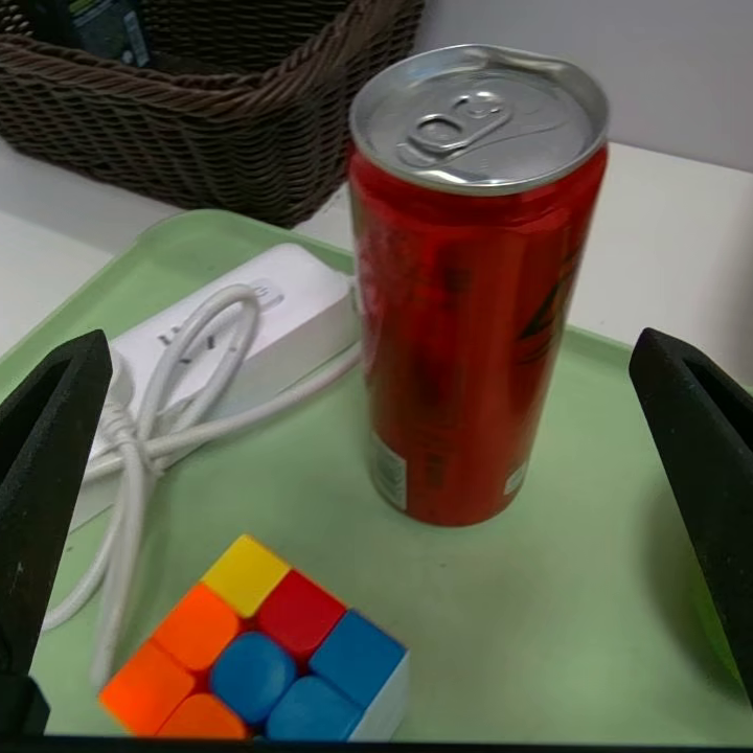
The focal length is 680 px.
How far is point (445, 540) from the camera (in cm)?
24.2
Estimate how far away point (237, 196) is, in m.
0.341
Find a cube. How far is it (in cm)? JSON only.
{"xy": [265, 662], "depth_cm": 16.7}
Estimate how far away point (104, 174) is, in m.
0.403
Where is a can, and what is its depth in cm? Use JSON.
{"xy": [478, 118], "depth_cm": 14.4}
